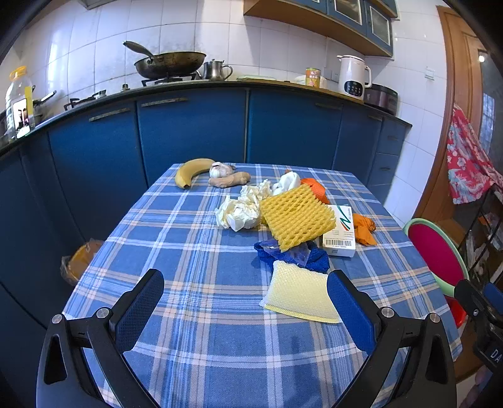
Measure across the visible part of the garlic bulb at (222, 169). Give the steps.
Real span: about 5.6 cm
Edge pixels: (209, 169), (234, 169)
Apparent span = 234 - 209 = 25 px
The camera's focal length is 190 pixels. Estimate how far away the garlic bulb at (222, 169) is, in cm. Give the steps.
Depth = focal length * real span / apparent span = 190 * 5.6 / 25 = 42.6 cm
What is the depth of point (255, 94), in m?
0.589
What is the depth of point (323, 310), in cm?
17.3
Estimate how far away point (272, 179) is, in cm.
45.3
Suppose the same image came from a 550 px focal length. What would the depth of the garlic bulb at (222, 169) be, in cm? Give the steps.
Depth = focal length * real span / apparent span = 550 * 5.6 / 25 = 123.2 cm
